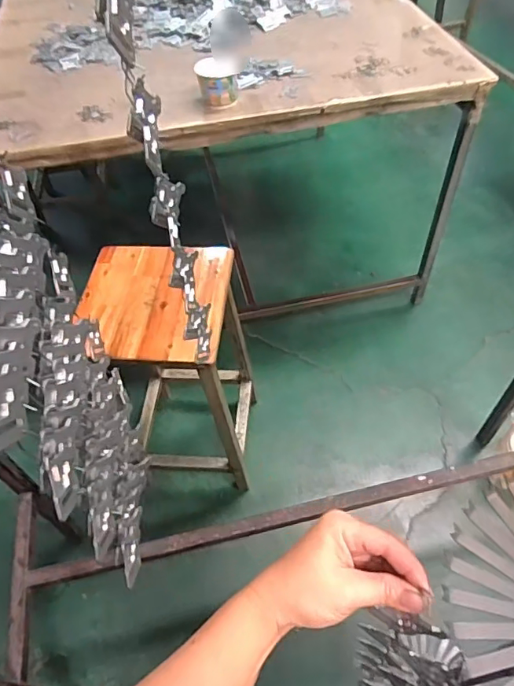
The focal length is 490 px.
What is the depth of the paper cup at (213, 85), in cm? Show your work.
Endpoints: (211, 56), (211, 108)
True span: about 11.8 cm
Span in pixels = 108 - 56 = 52 px
Distance from the camera = focal length * true span / span in pixels = 490 * 11.8 / 52 = 111.2 cm
